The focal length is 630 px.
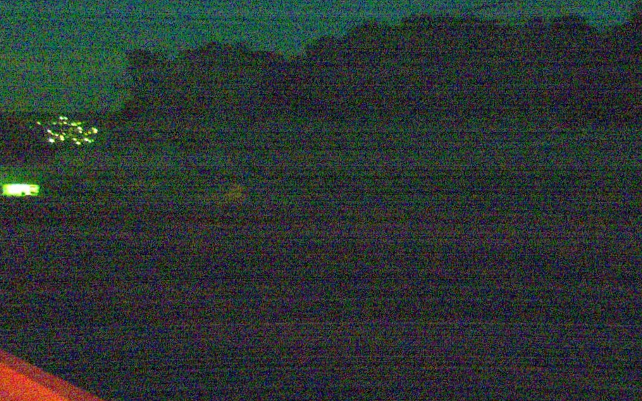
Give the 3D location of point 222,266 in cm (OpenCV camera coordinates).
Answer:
(-169, 112, 1152)

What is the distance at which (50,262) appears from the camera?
12.7 meters

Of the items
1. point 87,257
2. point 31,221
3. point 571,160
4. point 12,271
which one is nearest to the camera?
point 12,271

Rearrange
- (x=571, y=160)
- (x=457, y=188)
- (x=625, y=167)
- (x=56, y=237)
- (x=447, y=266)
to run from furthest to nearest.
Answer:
(x=457, y=188) > (x=571, y=160) > (x=625, y=167) > (x=56, y=237) > (x=447, y=266)

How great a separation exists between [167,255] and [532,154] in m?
66.9

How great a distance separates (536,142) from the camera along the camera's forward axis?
245 ft

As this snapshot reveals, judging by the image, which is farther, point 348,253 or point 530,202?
point 530,202

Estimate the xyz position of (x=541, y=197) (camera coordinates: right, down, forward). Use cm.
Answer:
(2401, -24, 6605)

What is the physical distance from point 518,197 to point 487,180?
21.0ft

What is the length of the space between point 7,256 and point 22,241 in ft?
12.6

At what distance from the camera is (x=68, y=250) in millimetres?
15223

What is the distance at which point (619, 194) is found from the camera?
60036 millimetres

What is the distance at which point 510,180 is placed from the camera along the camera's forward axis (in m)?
71.3

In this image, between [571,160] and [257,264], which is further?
[571,160]

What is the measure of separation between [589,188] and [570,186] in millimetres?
2325

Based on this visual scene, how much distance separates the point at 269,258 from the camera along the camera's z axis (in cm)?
1246

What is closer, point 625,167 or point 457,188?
point 625,167

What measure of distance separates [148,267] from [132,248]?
13.2 feet

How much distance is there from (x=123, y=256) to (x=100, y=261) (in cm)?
112

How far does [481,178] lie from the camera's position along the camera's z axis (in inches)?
2957

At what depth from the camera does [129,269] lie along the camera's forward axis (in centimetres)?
1153

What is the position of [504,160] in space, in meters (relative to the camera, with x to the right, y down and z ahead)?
(22.80, -4.75, 75.73)

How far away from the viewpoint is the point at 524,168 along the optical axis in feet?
236
